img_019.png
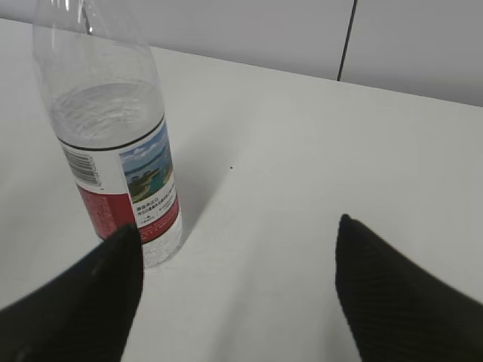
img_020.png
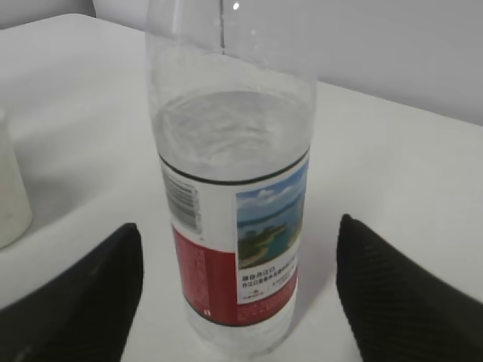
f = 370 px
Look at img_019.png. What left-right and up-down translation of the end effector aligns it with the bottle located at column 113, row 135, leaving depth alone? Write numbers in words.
Three inches to the left, zero inches up
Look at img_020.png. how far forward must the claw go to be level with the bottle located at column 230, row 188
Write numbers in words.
One inch
